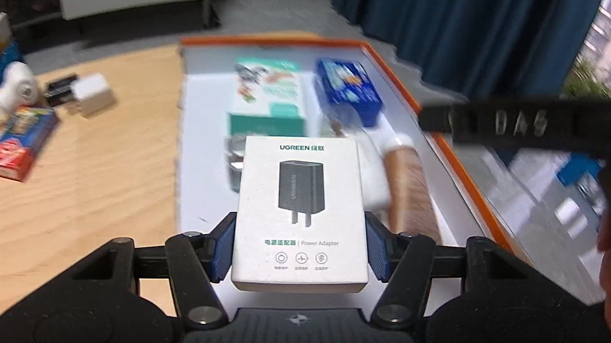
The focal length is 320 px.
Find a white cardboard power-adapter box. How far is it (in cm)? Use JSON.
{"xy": [300, 229], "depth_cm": 13.6}
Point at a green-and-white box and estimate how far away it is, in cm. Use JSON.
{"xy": [267, 106], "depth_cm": 29.5}
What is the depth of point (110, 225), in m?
0.218
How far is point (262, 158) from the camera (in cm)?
15.8
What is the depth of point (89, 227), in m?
0.212
